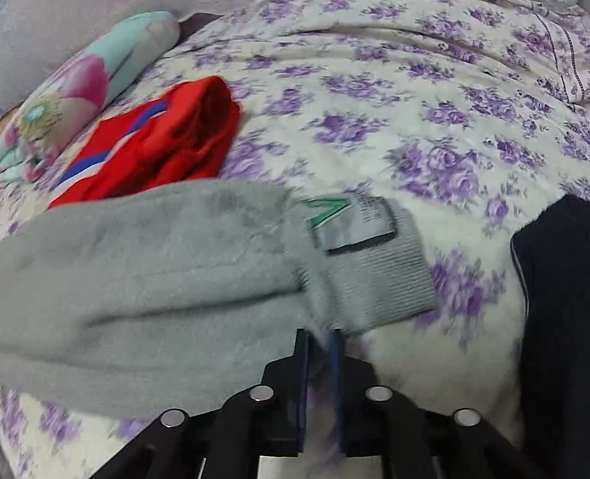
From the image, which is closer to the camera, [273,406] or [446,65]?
[273,406]

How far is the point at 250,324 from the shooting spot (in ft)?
0.45

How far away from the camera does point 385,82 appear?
0.26m

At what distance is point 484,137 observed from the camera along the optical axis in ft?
0.66

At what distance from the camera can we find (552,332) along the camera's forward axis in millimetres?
93

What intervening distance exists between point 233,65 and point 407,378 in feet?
1.38

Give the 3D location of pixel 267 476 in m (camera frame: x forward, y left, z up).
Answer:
(0.099, 0.016, -0.109)

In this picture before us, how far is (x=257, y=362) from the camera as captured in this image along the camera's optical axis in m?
0.13

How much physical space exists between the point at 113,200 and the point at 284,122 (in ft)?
0.51

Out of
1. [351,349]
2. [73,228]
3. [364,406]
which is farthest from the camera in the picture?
[73,228]

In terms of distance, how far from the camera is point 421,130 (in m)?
0.21

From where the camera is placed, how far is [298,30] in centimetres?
35.0

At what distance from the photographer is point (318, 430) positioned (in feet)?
0.36

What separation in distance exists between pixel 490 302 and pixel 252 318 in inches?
5.06

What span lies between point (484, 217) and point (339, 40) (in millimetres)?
311

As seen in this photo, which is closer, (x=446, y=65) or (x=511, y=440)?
(x=511, y=440)

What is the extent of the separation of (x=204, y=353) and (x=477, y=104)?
322 mm

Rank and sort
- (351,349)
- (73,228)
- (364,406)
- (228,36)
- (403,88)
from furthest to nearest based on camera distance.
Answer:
(228,36) > (403,88) > (73,228) > (351,349) > (364,406)

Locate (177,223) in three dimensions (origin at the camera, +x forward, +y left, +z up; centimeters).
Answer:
(15.6, 6.7, 1.0)

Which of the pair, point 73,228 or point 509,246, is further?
point 73,228

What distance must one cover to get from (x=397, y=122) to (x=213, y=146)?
0.499 ft

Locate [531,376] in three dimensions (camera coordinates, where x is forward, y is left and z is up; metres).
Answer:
(0.094, -0.117, -0.066)

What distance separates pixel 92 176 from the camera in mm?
203
